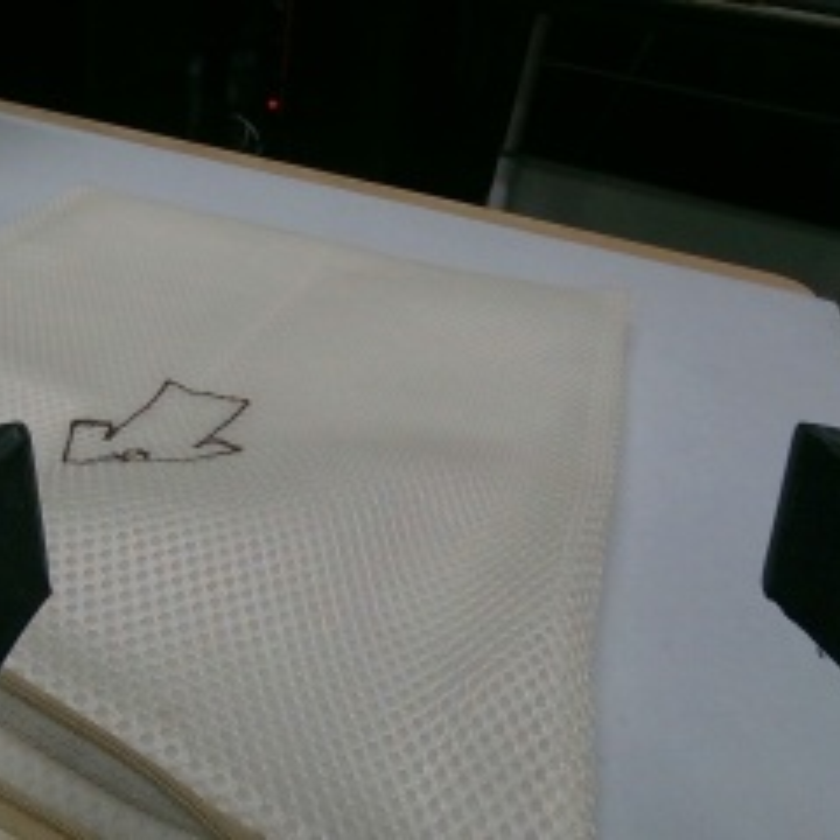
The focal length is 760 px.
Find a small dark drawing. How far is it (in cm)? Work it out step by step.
Position in the image: (159, 425)
Edge pixels: (70, 424), (238, 417)
Apparent span = √((238 - 70)² + (424 - 417)²) = 168 px
True span ≈ 5.5 cm
Depth = focal length · true span / apparent span = 760 · 5.5 / 168 = 24.9 cm
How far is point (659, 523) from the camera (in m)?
0.24
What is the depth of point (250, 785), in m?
0.14
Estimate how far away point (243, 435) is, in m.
0.25
